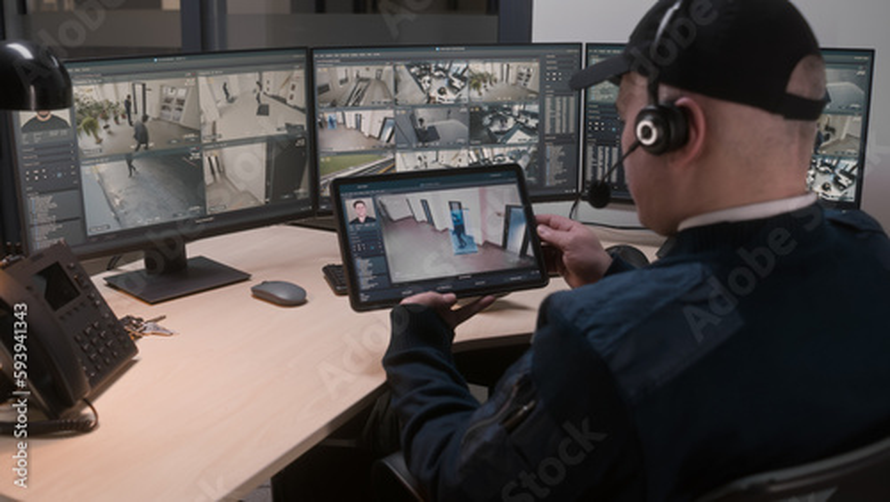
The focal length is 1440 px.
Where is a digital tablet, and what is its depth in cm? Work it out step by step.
Location: (436, 234)
Endpoints: (339, 235), (534, 232)
Apparent size = sqrt((534 - 339)^2 + (235 - 232)^2) = 195 px
Physical size ≈ 28.8 cm
Depth = focal length * physical size / apparent size = 1440 * 28.8 / 195 = 212.7 cm
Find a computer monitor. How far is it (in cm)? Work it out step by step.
Location: (828, 146)
Endpoints: (586, 129), (867, 129)
Apparent size = 867 - 586 = 281 px
Physical size ≈ 46.7 cm
Depth = focal length * physical size / apparent size = 1440 * 46.7 / 281 = 239.3 cm
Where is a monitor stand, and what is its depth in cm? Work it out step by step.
Location: (175, 276)
Endpoints: (105, 280), (250, 275)
Apparent size = sqrt((250 - 105)^2 + (280 - 275)^2) = 145 px
Physical size ≈ 22.7 cm
Depth = focal length * physical size / apparent size = 1440 * 22.7 / 145 = 225.4 cm
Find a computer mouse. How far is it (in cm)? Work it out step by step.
Location: (280, 292)
Endpoints: (251, 289), (305, 298)
Apparent size = sqrt((305 - 251)^2 + (298 - 289)^2) = 55 px
Physical size ≈ 8.2 cm
Depth = focal length * physical size / apparent size = 1440 * 8.2 / 55 = 214.7 cm
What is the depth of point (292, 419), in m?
1.81
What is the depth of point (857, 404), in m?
1.50
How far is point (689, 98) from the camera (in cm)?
155.7
